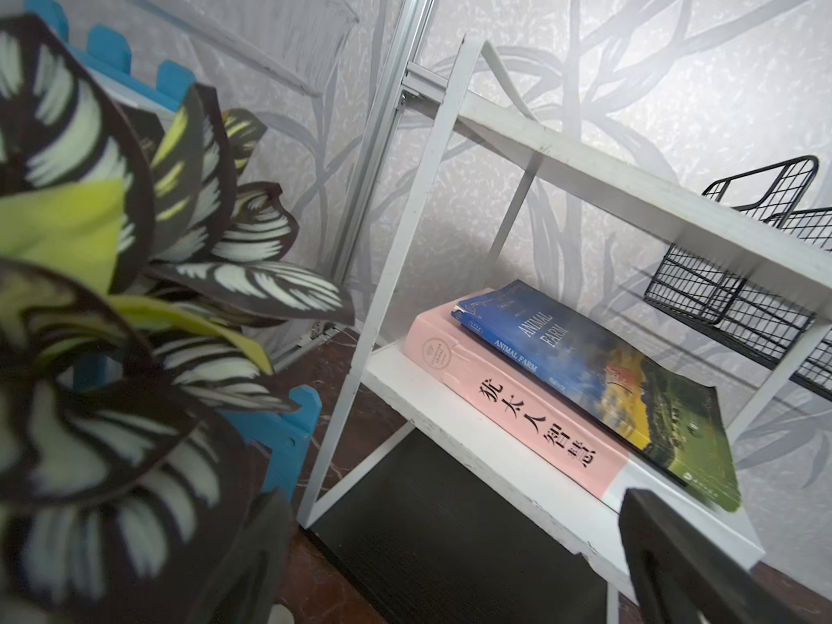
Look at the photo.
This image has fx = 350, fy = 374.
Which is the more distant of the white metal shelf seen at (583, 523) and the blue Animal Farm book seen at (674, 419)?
blue Animal Farm book
